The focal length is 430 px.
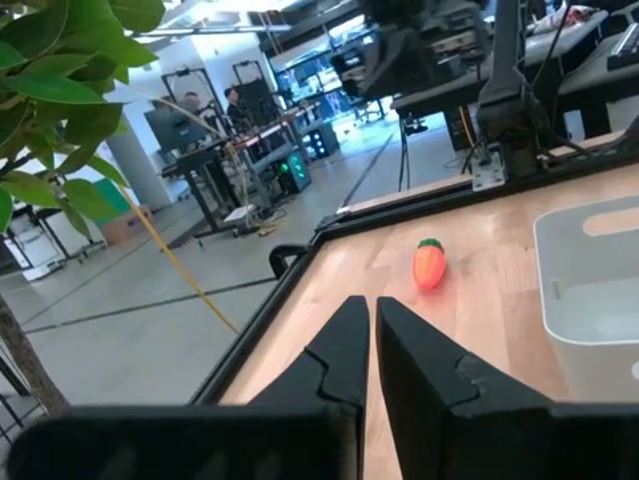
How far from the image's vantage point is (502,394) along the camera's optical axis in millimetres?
59

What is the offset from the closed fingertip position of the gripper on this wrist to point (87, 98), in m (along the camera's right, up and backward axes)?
(-0.097, 0.071, -0.047)

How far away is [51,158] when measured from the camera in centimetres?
21.9

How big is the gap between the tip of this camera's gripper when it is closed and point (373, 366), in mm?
329

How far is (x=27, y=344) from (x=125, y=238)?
6.436 meters

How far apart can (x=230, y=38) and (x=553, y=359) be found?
5.493 m

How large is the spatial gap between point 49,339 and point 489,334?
4.246 meters

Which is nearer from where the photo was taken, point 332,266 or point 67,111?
point 67,111

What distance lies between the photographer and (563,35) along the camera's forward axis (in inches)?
39.50

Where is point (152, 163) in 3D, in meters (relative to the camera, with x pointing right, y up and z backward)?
(-2.107, 0.968, -5.525)

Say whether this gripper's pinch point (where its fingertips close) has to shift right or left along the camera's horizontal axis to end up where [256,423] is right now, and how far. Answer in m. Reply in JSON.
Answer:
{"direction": "left", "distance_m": 0.019}

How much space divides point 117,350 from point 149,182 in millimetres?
3200

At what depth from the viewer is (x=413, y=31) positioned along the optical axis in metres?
0.418

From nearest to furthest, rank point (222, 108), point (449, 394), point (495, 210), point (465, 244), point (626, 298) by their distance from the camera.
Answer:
point (449, 394), point (626, 298), point (465, 244), point (495, 210), point (222, 108)

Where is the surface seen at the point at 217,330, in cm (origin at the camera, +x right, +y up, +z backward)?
(-62.4, -55.3, -267.0)

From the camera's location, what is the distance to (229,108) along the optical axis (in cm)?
472.7

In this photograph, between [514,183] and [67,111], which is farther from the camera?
[514,183]

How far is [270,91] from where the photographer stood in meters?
5.065

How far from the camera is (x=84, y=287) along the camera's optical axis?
15.947 feet

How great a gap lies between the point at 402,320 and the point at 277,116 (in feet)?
17.129

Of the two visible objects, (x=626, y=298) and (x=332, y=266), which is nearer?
(x=626, y=298)

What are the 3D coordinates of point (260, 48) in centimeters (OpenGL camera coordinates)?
(-69.4, 225.2, -511.4)

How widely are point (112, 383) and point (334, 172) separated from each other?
3.321 meters

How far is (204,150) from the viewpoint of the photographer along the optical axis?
4.298m

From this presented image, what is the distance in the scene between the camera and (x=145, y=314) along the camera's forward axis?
341.8cm

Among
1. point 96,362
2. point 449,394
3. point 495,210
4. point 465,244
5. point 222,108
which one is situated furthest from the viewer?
point 222,108

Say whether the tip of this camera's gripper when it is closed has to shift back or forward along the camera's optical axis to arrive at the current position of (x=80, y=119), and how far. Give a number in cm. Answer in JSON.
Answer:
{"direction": "forward", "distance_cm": 10.8}
